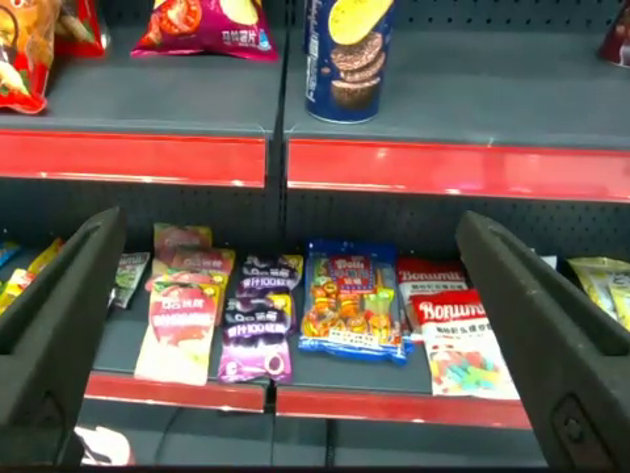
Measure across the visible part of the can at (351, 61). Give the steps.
True size ~ 6.4 cm
Endpoints: (308, 60), (386, 62)
Apparent size = sqrt((386 - 308)**2 + (62 - 60)**2) = 78 px
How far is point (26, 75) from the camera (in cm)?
37.6
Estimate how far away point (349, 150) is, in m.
0.341
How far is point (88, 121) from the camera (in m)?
0.360
